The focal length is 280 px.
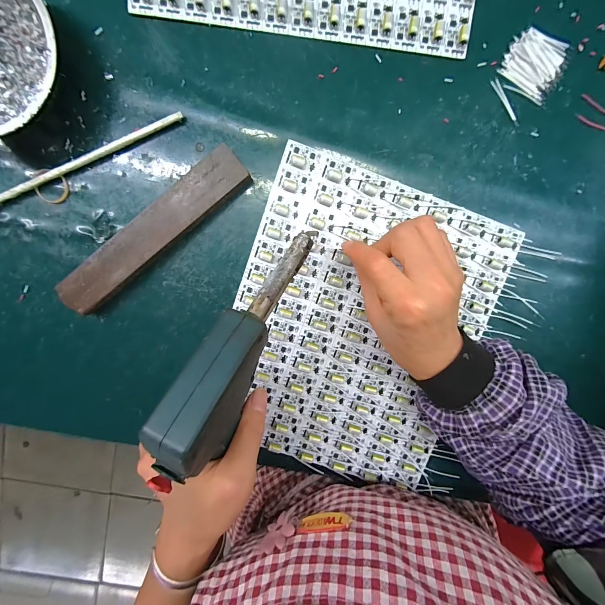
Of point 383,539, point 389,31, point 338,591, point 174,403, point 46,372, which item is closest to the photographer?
point 174,403

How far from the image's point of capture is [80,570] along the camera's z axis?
1.29 meters

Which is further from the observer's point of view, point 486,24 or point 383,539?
point 486,24

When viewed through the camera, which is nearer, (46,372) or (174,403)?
(174,403)

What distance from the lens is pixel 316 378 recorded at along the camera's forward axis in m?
0.28

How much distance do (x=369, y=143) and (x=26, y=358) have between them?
38.4 cm

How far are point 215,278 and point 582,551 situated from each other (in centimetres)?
36.2

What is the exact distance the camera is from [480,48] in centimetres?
24.9

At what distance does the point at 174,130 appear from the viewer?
25.0cm

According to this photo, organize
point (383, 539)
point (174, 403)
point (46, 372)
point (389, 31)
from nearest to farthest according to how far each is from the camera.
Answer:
1. point (174, 403)
2. point (383, 539)
3. point (389, 31)
4. point (46, 372)

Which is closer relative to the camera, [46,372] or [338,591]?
[338,591]

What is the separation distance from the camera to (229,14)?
23.6cm

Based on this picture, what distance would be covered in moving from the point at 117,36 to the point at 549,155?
399 millimetres

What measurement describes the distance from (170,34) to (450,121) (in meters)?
0.26

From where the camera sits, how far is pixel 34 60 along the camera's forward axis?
231 millimetres

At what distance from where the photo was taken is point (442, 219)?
0.26m

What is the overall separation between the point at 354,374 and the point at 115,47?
359mm

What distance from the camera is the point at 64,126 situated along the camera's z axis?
0.799 ft

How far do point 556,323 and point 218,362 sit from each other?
0.33m

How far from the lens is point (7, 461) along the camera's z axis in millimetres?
1091

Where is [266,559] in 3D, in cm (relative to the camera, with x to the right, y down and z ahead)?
(-2.5, 18.2, 20.0)

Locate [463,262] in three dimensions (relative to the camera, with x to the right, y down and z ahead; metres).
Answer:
(0.156, -0.039, 0.273)

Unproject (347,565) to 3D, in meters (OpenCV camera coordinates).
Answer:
(0.028, 0.166, 0.178)
